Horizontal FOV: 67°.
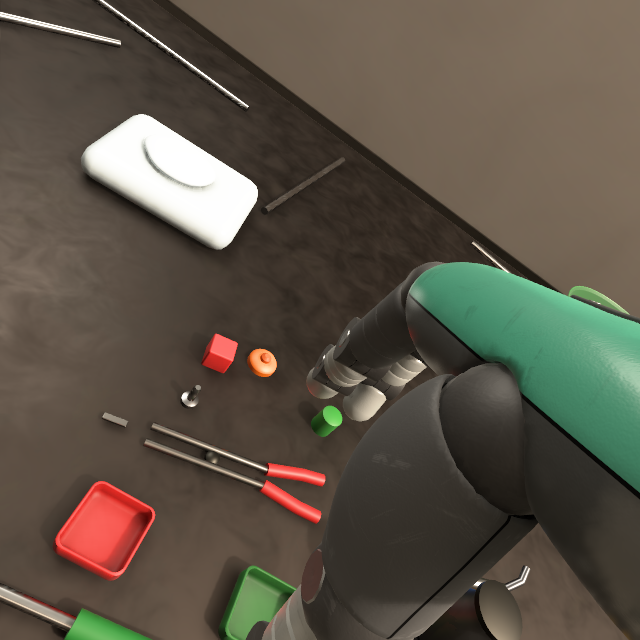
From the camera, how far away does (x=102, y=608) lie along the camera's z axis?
44.1 centimetres

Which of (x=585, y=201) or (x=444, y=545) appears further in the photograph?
(x=585, y=201)

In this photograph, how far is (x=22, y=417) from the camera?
1.648 feet

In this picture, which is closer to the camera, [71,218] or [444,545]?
[444,545]

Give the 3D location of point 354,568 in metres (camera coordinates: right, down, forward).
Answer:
(0.008, 0.054, 0.105)

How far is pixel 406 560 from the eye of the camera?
97mm

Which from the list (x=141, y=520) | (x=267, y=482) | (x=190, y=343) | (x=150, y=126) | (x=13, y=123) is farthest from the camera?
(x=150, y=126)

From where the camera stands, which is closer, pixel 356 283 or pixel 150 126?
pixel 150 126

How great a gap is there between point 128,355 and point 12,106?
0.485 meters

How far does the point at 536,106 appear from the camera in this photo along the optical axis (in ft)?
4.021

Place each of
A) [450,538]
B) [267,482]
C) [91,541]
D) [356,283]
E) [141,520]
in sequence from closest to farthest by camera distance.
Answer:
[450,538]
[91,541]
[141,520]
[267,482]
[356,283]

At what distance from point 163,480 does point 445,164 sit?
3.838ft

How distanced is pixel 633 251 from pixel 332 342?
1.066 metres

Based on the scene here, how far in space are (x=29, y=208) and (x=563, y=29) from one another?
1189mm

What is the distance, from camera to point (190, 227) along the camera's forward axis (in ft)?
2.515

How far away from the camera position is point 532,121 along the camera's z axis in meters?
1.248

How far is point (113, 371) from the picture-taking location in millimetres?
586

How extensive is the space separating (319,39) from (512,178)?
2.115ft

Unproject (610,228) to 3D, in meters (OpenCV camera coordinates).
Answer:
(0.821, -0.259, 1.359)

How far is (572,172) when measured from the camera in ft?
4.255

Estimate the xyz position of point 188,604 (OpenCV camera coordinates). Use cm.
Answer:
(-13.1, 28.3, 47.9)

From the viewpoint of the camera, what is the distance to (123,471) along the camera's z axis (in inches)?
20.56
